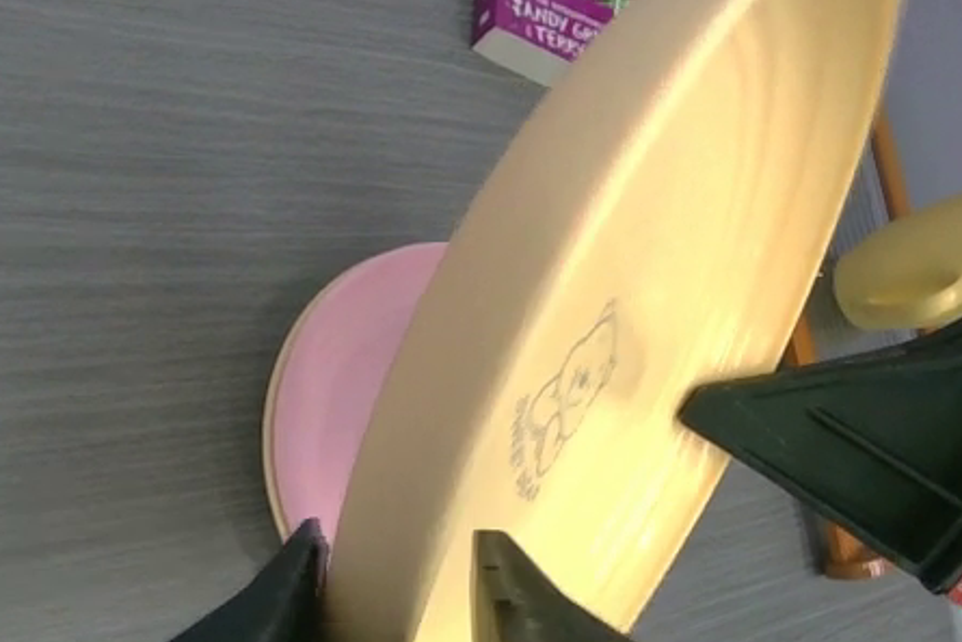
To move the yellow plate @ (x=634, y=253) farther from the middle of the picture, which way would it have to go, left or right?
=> right
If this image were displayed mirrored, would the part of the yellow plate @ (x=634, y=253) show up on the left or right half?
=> left
